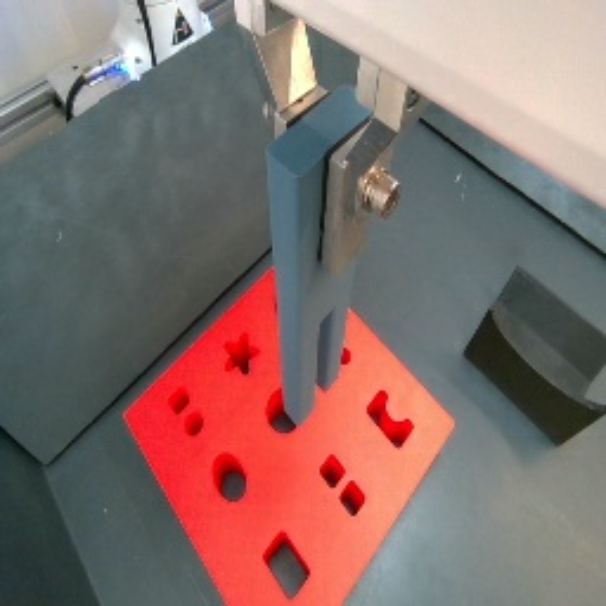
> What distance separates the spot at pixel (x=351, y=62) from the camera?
About 0.533 metres.
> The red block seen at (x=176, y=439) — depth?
About 0.350 metres.
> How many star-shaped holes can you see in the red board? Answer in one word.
One
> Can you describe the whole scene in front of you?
My gripper is holding a long blue-grey piece upright over a flat red board with cut-out holes of various shapes. The board lies on a grey surface with grey walls around it, and a dark block with a curved face sits off to the right. Some white equipment with a glowing blue light is visible beyond the wall at the top left.
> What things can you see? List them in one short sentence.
I can see a metal gripper, a blue-grey bar, a red board with holes, a dark curved block, grey walls and some white equipment.
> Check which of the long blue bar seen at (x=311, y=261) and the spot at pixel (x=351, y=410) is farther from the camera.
The spot at pixel (x=351, y=410).
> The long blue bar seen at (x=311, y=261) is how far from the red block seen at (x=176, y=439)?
About 0.260 metres.
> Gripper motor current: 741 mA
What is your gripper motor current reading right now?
It reads 741 mA.
